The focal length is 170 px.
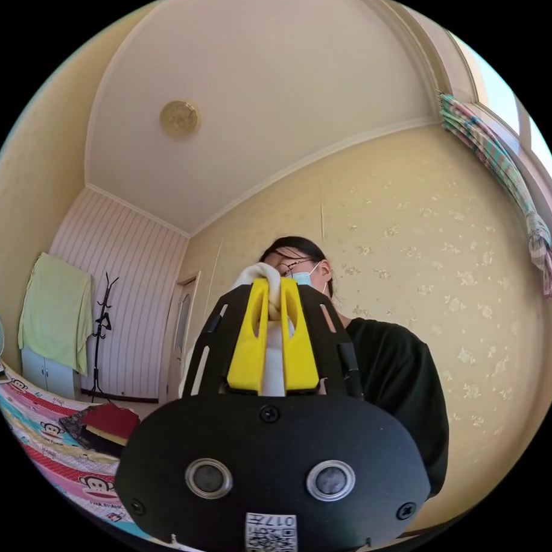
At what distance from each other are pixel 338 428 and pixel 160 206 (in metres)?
2.801

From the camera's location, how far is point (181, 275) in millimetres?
2231

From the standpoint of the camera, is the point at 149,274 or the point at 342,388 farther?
the point at 149,274

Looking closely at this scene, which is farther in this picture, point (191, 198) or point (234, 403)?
point (191, 198)

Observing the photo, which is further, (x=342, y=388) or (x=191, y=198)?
(x=191, y=198)

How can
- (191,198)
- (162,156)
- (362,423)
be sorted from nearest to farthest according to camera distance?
(362,423)
(162,156)
(191,198)

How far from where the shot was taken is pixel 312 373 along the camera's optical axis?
0.063m

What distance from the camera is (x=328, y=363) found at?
6.6cm

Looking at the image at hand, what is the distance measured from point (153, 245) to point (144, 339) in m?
1.323

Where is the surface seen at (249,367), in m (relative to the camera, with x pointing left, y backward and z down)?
(0.011, -0.065, 0.039)

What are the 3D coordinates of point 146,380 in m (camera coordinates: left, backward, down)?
(1.747, -1.610, 1.389)

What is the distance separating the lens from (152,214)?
2120 millimetres

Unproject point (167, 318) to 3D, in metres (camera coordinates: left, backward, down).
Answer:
(1.535, -2.063, 0.593)

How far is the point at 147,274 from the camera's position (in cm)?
196.0

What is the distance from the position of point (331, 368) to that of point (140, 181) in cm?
262.6

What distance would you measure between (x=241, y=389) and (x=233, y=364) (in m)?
0.011

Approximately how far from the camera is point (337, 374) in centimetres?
6.1

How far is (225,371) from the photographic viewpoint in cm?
6.3

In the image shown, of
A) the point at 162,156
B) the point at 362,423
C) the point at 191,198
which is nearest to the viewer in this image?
the point at 362,423

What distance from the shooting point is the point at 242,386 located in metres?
0.059

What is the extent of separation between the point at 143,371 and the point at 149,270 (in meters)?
1.394

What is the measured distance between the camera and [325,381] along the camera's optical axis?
59 mm

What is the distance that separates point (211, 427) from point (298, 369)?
41 millimetres
